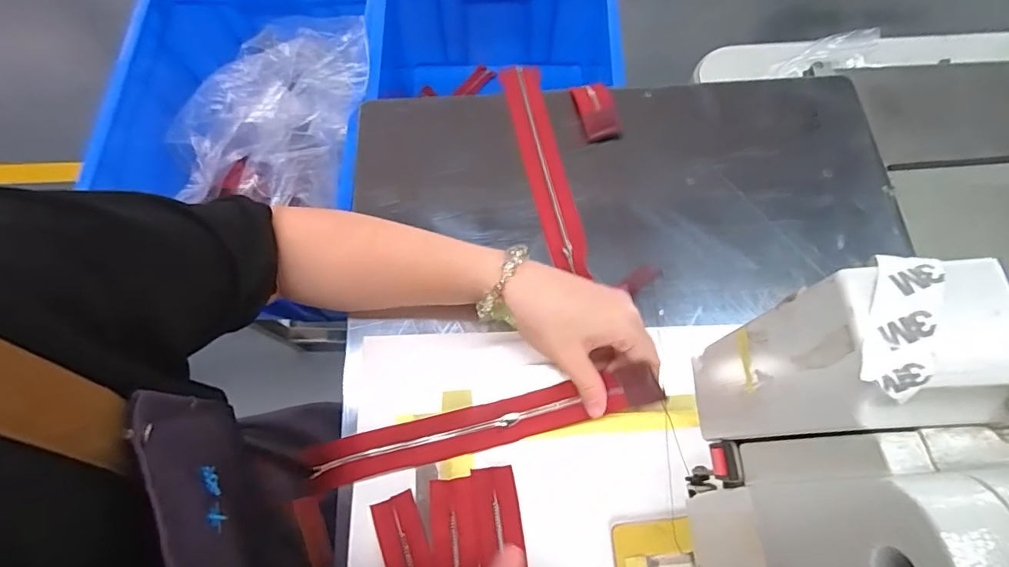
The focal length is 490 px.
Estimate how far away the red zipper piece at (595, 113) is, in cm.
45.1
